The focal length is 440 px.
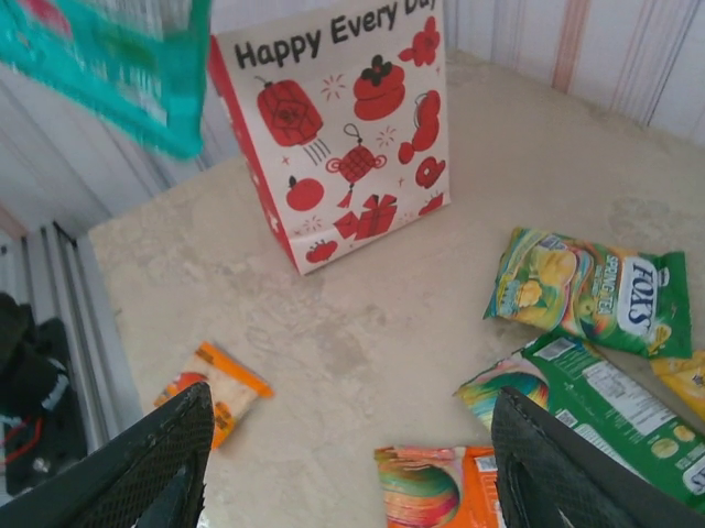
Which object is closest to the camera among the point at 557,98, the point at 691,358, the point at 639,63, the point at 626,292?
the point at 691,358

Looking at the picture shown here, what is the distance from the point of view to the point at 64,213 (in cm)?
67.7

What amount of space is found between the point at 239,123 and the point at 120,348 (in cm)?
29.7

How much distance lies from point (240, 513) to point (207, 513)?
30mm

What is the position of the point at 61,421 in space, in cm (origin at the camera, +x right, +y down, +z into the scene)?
(-28.9, 16.1, 43.1)

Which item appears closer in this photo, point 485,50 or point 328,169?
point 328,169

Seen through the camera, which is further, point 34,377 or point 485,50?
point 485,50

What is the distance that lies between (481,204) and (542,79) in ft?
0.96

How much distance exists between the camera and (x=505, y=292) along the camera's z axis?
412 millimetres

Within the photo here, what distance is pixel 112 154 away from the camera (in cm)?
66.5

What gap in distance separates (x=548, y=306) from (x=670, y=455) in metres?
0.14

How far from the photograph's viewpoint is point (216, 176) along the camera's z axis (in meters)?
0.67

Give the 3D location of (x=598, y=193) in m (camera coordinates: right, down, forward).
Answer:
(0.294, -0.081, 0.509)

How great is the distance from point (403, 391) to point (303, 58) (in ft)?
0.97

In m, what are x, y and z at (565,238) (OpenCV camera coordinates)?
(0.225, -0.024, 0.449)

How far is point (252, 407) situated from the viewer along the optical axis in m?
0.41

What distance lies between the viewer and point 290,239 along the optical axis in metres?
0.47

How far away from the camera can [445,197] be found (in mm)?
531

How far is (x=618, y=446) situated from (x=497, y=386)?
91 millimetres

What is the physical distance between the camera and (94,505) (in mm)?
54

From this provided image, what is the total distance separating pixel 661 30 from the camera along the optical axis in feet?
1.65

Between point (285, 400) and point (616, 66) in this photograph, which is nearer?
point (285, 400)

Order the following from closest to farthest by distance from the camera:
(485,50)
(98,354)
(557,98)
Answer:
(98,354)
(557,98)
(485,50)
